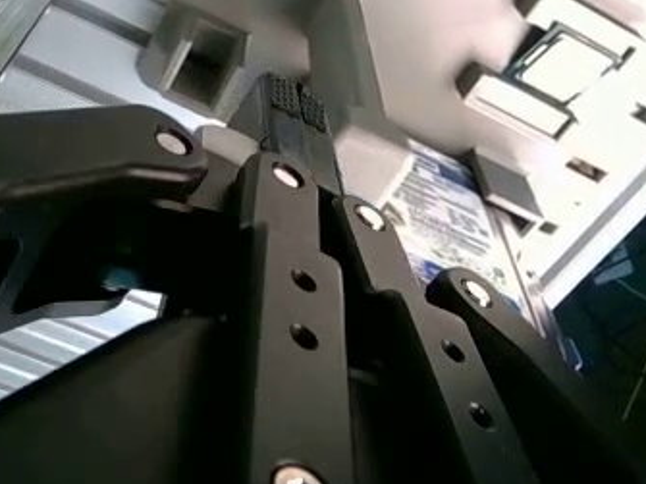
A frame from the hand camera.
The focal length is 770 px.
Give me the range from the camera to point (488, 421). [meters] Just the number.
0.091
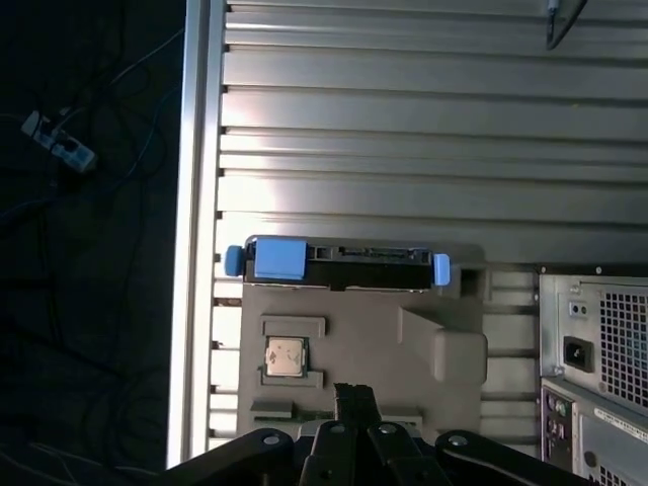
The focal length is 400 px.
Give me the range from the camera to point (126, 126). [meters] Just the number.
1.174
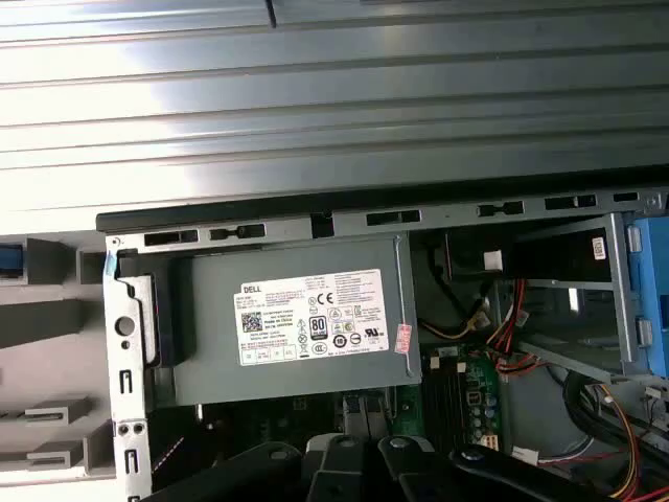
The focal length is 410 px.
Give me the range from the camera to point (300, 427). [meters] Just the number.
0.345
